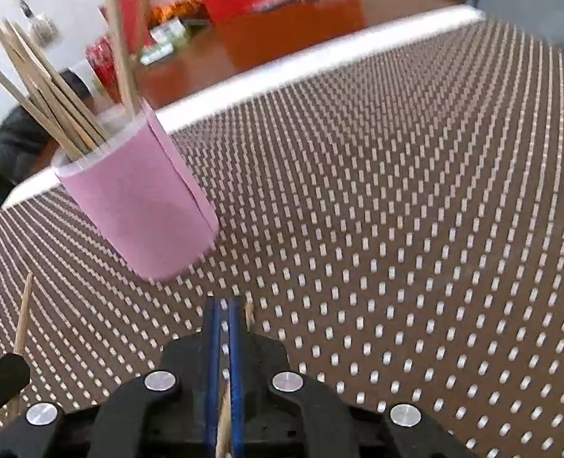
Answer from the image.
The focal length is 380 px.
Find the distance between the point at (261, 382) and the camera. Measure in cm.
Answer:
~8.4 cm.
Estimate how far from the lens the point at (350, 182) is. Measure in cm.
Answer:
~25.6 cm.
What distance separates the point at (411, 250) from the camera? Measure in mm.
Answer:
~203 mm.
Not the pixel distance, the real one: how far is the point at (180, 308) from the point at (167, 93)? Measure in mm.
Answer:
~384 mm.
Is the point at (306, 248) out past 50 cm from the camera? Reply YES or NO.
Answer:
NO.
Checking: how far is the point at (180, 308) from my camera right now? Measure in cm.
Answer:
~22.9 cm.
